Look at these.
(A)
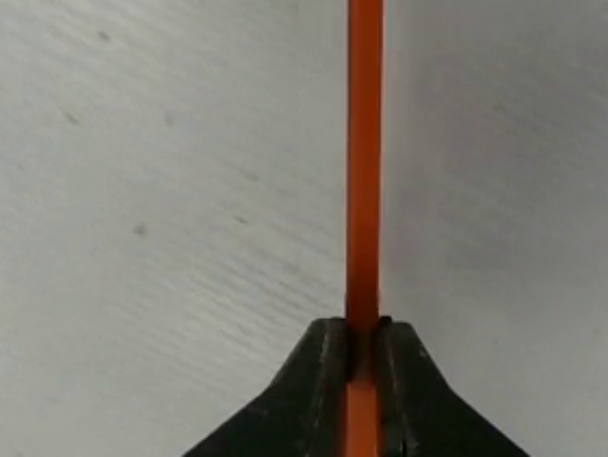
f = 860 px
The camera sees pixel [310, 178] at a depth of 0.158 meters.
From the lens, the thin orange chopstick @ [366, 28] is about 0.134 meters away.
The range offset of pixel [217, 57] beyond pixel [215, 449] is 0.058 meters.
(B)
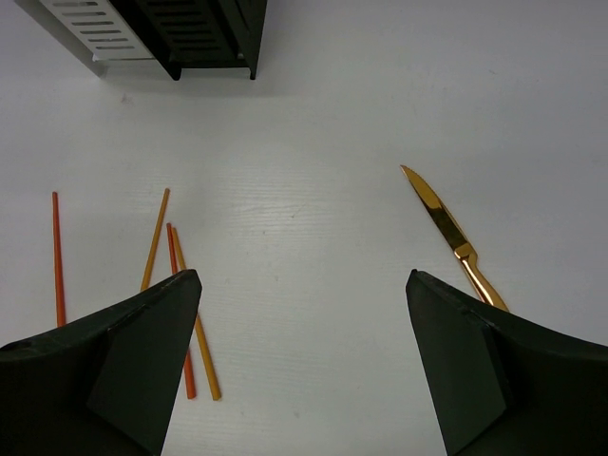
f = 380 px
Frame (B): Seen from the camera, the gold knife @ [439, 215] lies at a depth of 0.375 meters.
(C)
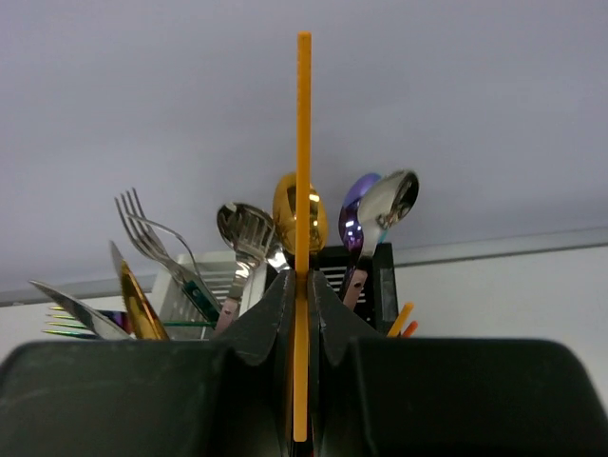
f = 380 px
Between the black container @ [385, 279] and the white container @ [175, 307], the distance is 0.188 meters.
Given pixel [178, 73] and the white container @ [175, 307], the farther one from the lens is the white container @ [175, 307].
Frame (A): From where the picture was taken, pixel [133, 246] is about 0.171 meters away.
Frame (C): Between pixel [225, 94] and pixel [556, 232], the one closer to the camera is pixel [225, 94].
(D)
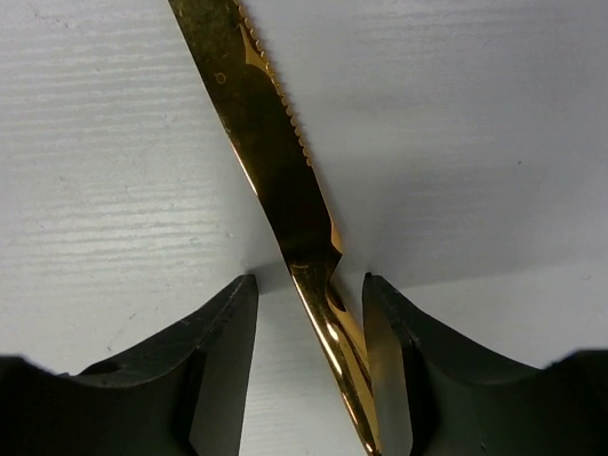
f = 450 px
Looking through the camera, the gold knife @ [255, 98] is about 0.119 meters away.
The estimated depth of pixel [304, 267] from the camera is 0.145 meters.
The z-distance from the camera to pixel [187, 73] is 0.118 meters.
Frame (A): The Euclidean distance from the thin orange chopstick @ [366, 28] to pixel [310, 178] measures 0.034 meters.
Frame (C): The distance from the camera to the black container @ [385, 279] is 0.294 meters.
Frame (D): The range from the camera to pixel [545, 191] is 0.133 meters.
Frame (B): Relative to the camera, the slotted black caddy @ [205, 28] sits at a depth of 0.384 meters.
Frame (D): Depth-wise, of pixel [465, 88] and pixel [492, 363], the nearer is pixel [492, 363].
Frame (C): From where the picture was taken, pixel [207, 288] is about 0.351 meters away.
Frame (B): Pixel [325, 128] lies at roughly 0.419 meters from the camera.
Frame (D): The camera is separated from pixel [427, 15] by 0.110 meters.
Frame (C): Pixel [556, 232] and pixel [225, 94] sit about 0.395 meters from each other.
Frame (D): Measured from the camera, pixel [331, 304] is 0.151 meters away.
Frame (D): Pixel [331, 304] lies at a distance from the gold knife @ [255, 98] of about 0.071 meters.
